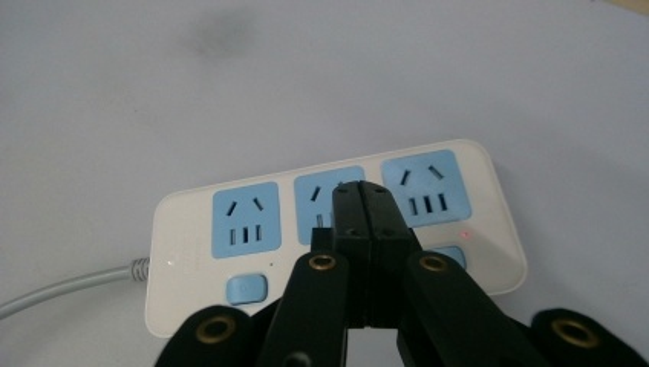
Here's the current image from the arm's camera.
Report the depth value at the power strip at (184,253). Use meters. 0.157 m
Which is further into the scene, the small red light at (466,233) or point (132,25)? Point (132,25)
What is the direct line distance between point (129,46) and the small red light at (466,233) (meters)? 0.285 m
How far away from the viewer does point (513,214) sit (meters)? 0.163 m
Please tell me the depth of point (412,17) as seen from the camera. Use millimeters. 221 mm
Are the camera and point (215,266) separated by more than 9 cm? Yes
